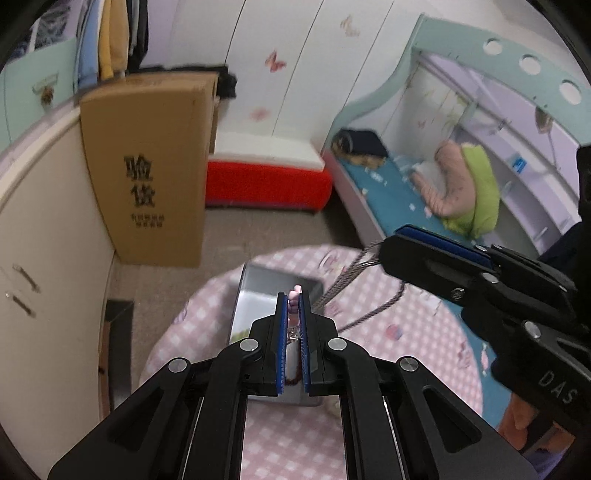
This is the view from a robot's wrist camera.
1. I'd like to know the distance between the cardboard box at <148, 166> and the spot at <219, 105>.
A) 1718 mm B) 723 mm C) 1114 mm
B) 723 mm
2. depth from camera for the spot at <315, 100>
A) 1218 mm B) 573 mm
A) 1218 mm
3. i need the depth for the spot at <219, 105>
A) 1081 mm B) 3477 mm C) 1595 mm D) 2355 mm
A) 1081 mm
